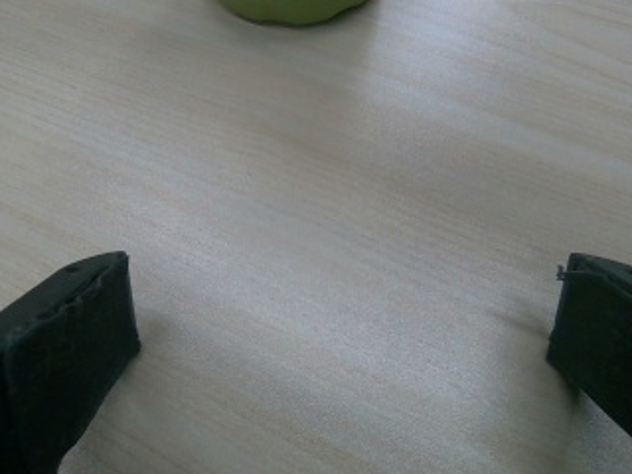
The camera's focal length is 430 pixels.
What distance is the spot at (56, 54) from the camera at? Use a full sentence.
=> From the lens, the spot at (56, 54) is about 0.139 m away.
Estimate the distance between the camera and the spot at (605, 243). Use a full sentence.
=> Measured from the camera, the spot at (605, 243) is 0.114 m away.
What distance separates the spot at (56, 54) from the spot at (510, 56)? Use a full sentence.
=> As the crow flies, the spot at (56, 54) to the spot at (510, 56) is 0.150 m.
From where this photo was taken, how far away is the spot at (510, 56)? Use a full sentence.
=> The depth of the spot at (510, 56) is 0.142 m.
